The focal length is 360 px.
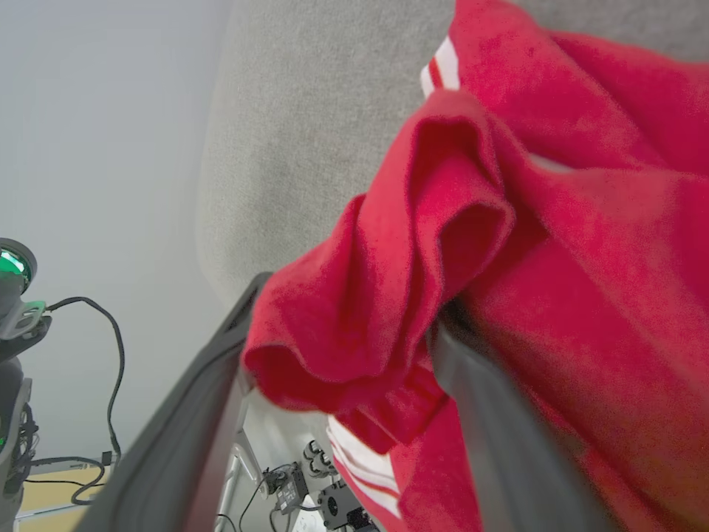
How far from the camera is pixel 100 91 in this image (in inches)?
20.64

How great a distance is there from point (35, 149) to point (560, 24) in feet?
2.280

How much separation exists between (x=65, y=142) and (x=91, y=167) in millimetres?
48

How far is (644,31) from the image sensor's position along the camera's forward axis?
0.088 meters

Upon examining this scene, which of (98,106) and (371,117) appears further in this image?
(98,106)

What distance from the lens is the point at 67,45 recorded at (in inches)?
19.09

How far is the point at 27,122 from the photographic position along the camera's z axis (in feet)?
1.648

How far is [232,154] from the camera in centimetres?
32.0

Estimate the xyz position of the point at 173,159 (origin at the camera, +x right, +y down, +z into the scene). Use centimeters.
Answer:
(-29.8, -17.6, 57.9)

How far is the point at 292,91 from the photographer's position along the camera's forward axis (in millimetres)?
233

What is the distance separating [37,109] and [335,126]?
0.577 meters

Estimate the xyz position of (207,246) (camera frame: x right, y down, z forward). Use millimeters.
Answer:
(-152, -21, 368)

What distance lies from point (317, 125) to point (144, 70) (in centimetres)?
48.6

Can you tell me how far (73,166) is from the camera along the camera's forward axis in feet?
1.809

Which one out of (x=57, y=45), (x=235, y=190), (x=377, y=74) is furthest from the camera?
(x=57, y=45)

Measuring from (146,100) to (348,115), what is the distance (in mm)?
520

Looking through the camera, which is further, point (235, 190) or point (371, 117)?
point (235, 190)

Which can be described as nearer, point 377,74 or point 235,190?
point 377,74

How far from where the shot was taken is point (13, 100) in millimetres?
484

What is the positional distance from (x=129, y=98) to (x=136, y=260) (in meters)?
0.278

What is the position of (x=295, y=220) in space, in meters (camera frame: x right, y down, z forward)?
(-0.036, -0.029, 0.224)

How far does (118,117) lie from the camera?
547 mm

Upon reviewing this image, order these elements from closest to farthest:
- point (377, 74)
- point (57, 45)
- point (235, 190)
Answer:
point (377, 74), point (235, 190), point (57, 45)
